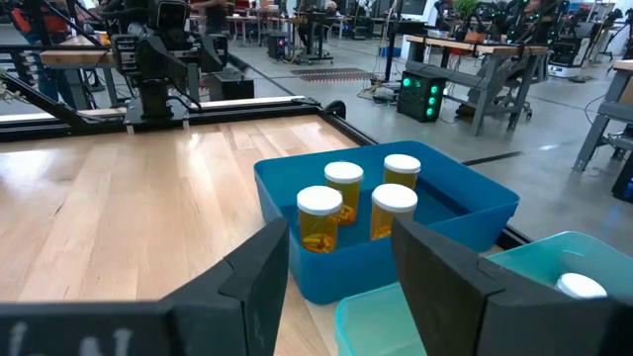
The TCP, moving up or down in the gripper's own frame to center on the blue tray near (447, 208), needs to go 13.5 cm down.
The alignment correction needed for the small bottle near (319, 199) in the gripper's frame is 0.7 cm left and 7.7 cm down.
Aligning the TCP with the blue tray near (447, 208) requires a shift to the right.
